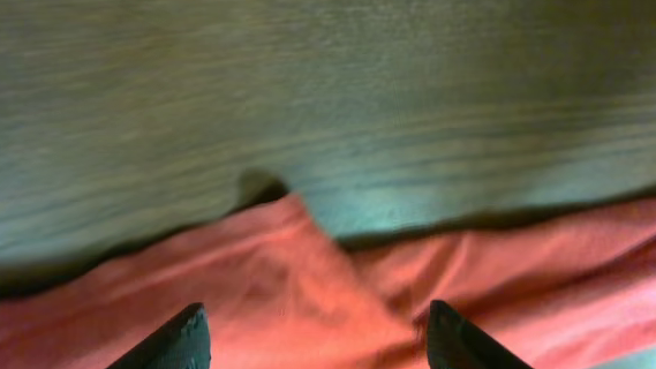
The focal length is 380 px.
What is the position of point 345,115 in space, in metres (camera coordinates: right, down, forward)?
(0.007, -0.029, 0.160)

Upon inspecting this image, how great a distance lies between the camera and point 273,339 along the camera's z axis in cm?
17.7

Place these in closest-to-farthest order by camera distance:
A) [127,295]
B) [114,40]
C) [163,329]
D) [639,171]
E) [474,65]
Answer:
[163,329]
[114,40]
[127,295]
[474,65]
[639,171]

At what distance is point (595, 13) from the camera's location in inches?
7.51

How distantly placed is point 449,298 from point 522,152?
88mm

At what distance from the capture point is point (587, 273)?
23.6 cm

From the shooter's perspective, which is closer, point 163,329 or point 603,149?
point 163,329

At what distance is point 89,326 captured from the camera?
147 millimetres

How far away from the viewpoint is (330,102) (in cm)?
15.6

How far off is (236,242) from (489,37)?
0.482 ft

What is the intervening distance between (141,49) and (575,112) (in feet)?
0.711

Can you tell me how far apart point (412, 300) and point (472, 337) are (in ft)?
0.430

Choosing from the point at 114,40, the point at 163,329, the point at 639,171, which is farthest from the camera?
the point at 639,171

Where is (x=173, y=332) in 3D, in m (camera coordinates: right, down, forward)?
(-0.031, 0.030, 0.074)

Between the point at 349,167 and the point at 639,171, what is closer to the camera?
the point at 349,167

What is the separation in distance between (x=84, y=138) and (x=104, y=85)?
20mm

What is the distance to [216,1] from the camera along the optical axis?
0.425 ft

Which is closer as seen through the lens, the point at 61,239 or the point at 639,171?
the point at 61,239

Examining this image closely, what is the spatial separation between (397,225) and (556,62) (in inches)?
4.57

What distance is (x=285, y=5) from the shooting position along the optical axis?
0.453ft

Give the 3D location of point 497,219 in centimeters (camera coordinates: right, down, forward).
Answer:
(9.6, 2.0, 21.3)

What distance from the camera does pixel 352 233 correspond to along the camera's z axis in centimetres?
18.1

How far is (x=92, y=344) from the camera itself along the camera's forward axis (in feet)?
0.484
